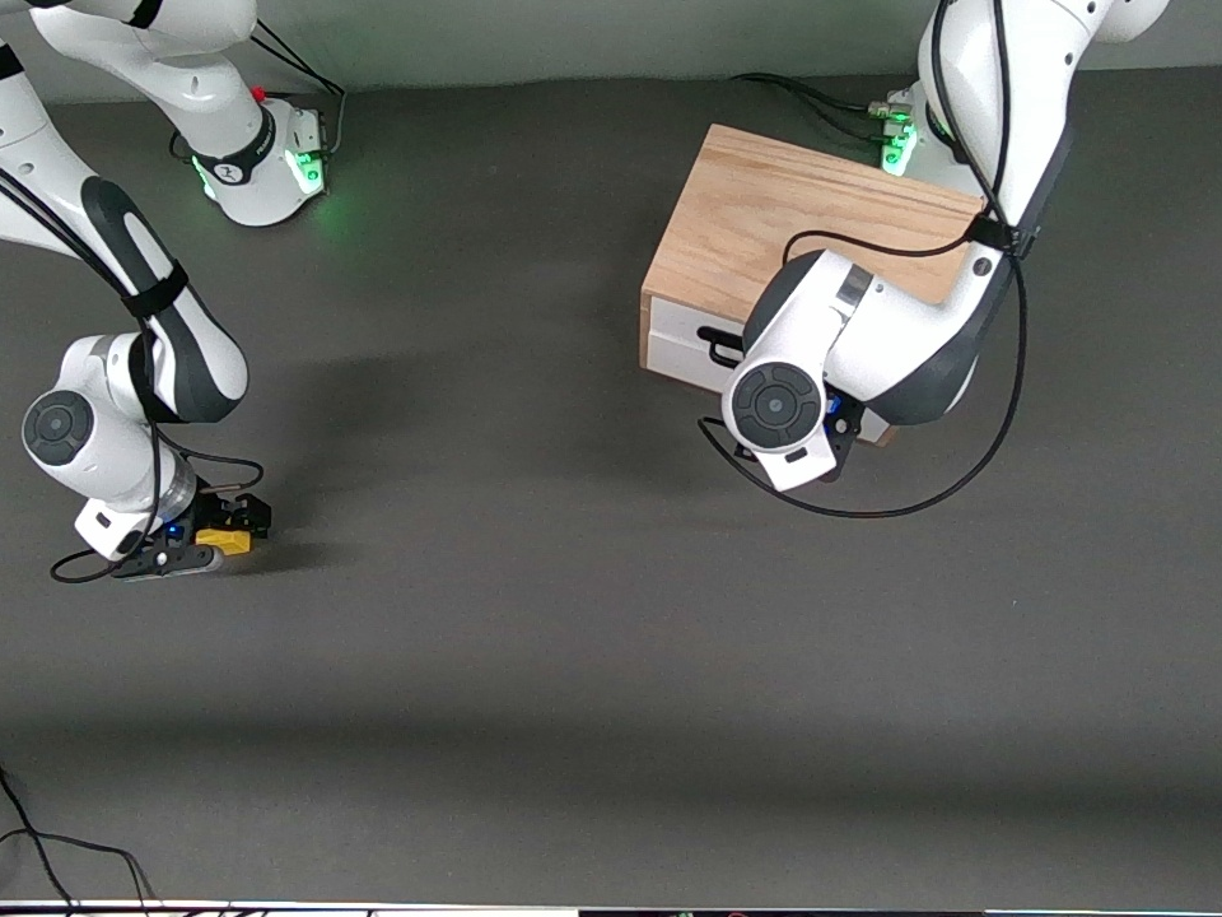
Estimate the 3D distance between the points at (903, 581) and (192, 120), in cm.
108.2
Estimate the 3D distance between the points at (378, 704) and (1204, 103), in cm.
149.4
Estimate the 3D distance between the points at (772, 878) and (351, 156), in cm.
117.0
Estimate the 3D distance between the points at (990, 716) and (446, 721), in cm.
64.6
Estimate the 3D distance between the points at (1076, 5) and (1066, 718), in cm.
77.1
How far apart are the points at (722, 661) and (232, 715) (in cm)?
60.0
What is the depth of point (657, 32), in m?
1.262
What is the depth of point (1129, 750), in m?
0.957
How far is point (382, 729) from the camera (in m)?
1.003
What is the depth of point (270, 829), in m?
0.970
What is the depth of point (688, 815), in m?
0.958
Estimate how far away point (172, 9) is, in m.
0.908
